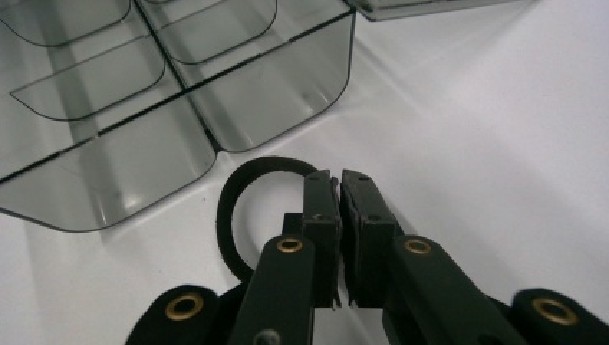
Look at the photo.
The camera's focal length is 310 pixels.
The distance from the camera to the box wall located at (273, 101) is 114 millimetres.
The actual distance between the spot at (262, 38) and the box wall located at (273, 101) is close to 67 millimetres.
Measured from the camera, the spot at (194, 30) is 171 millimetres away.
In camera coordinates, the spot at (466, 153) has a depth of 124 millimetres.
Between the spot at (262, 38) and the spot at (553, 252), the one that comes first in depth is the spot at (553, 252).
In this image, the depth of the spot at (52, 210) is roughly 96 millimetres.
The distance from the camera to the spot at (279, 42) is 160 millimetres.
